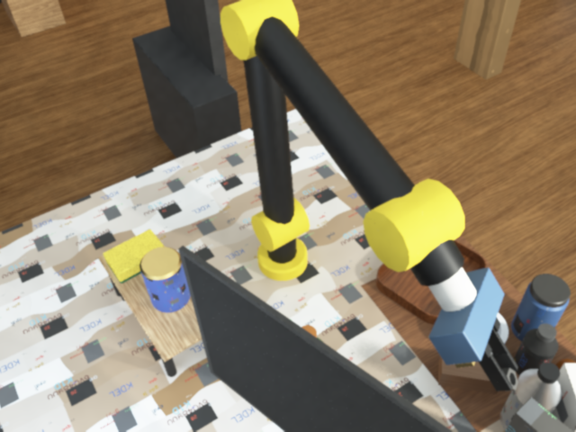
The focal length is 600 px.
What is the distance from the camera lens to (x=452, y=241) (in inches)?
28.27

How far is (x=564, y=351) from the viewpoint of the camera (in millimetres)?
1135

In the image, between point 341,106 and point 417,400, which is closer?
point 341,106

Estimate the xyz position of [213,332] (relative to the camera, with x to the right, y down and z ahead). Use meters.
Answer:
(-0.109, 0.171, 0.873)

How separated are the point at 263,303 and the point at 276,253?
1.737ft

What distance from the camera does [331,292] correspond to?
124.5 cm

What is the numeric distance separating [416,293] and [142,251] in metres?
0.561

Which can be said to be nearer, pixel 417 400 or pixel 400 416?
pixel 400 416

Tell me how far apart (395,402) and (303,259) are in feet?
2.146

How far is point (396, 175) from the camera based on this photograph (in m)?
0.725

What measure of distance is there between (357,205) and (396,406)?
2.692 ft

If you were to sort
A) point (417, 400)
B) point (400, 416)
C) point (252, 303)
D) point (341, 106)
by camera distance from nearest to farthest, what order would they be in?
point (400, 416) < point (252, 303) < point (341, 106) < point (417, 400)

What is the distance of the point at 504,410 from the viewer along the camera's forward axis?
1025 mm

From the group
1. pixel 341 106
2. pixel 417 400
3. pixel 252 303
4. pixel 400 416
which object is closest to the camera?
pixel 400 416

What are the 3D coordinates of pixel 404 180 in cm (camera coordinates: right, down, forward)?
(14.1, -4.3, 72.3)

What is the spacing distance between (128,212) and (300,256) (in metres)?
0.445

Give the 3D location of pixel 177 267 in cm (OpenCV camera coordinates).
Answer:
(-19.2, 9.0, 103.8)

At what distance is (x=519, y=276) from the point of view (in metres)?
2.018

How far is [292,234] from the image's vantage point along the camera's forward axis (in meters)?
1.186

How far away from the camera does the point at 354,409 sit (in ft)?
2.310

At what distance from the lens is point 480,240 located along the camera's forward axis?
213.0cm

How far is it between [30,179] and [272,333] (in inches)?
78.92
